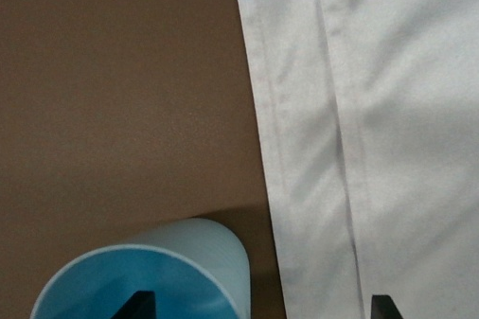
gripper needs to line up with the cloth at (x=419, y=68) — move left or right? Right.
Toward the cloth at (x=419, y=68): must the blue cup at (x=190, y=260) shift left or right in the frame? Right.
In the picture, does the path from the cloth at (x=419, y=68) to the blue cup at (x=190, y=260) go down or up? Down.
Is the blue cup at (x=190, y=260) a place that the cloth at (x=419, y=68) reaches by moving closer to the camera or farther from the camera? Closer.
